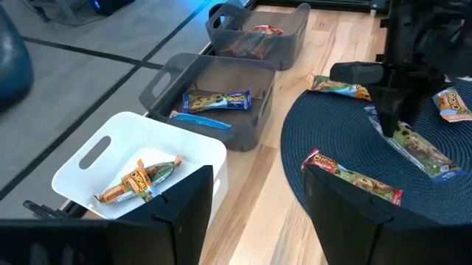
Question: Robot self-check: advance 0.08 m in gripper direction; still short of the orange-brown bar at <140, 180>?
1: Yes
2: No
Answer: 1

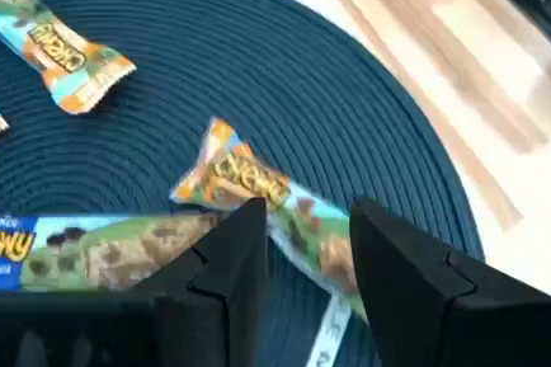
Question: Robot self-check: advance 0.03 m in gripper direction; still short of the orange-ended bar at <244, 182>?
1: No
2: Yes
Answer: 2

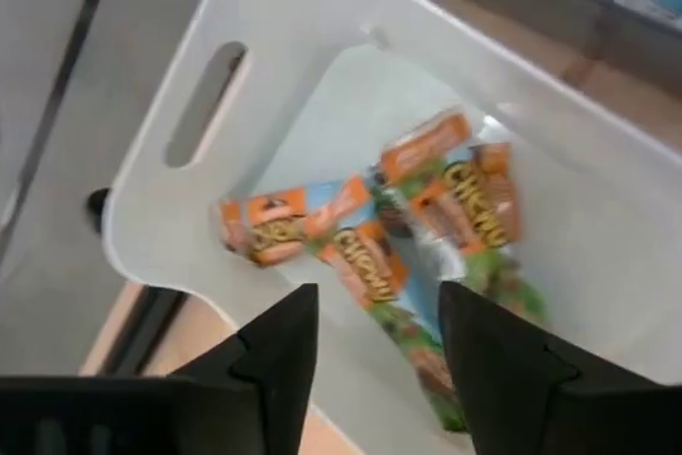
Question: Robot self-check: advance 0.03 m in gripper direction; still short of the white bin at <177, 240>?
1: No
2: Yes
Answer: 2

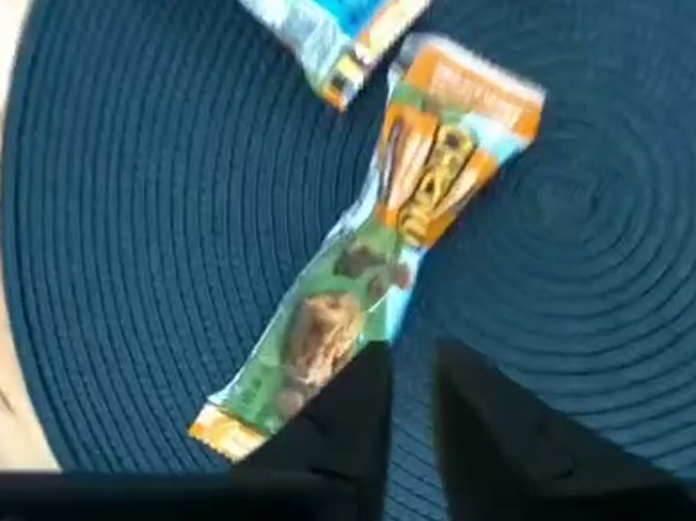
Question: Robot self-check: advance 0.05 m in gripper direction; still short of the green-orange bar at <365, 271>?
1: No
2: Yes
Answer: 2

